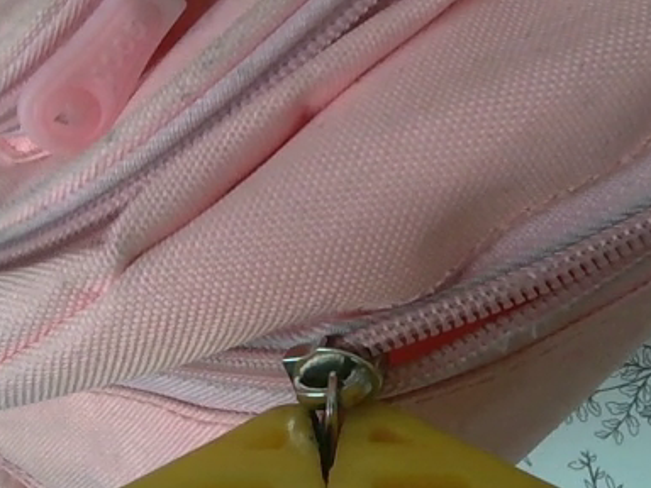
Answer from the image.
The image puts the pink rubber tag near (99, 68) at a depth of 0.091 m.
Going straight from pixel (311, 117) to pixel (180, 226) covers 0.022 m.
From the lens, pixel (190, 161) is about 0.085 m away.
